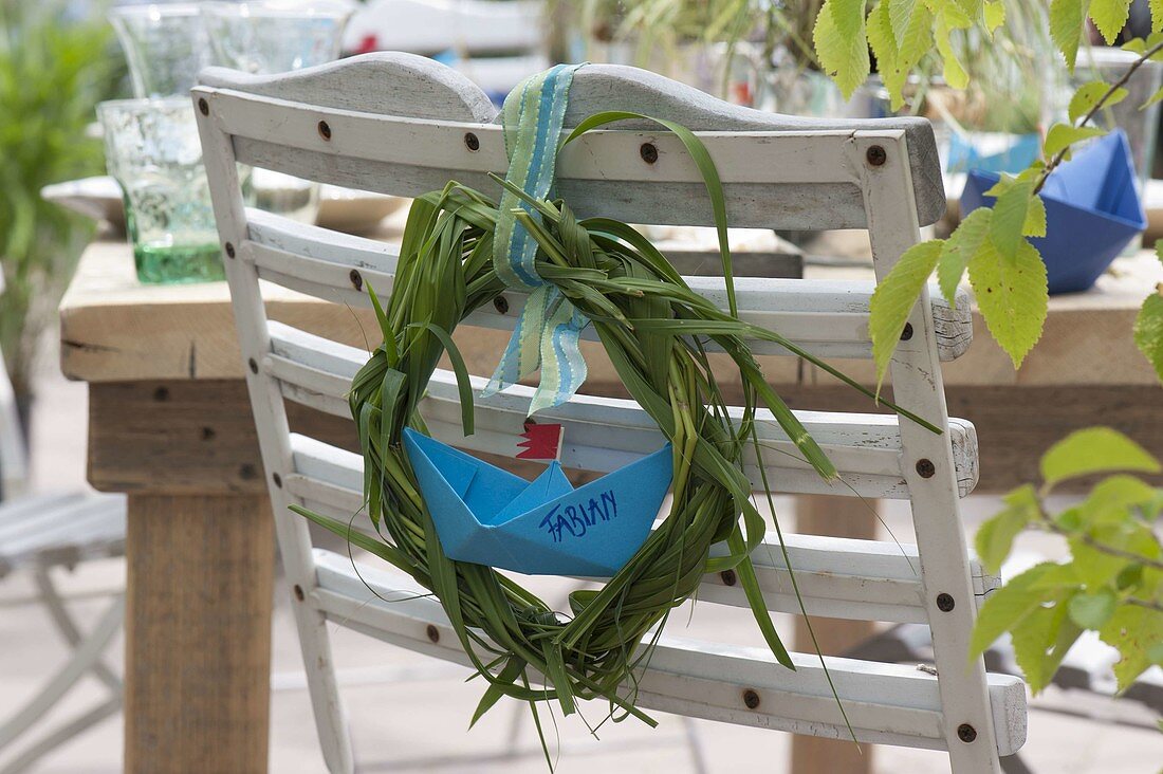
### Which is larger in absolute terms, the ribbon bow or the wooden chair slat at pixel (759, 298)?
The wooden chair slat

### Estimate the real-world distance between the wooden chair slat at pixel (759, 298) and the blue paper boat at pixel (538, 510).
About 6.2 in

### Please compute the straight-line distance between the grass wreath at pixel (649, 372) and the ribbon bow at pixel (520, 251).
About 3.6 in

